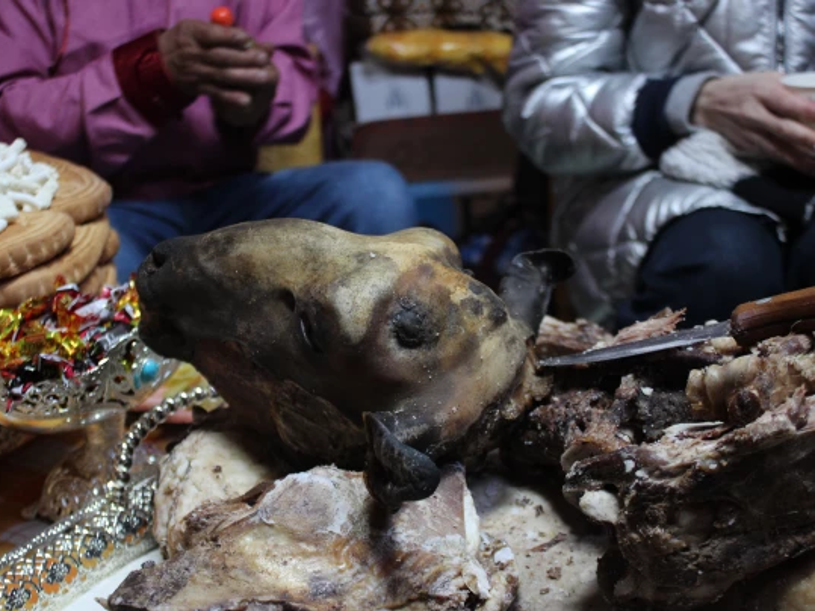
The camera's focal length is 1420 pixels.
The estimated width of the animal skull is 14.5 centimetres.
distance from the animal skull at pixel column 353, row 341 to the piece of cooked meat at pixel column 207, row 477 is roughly 17.8 centimetres
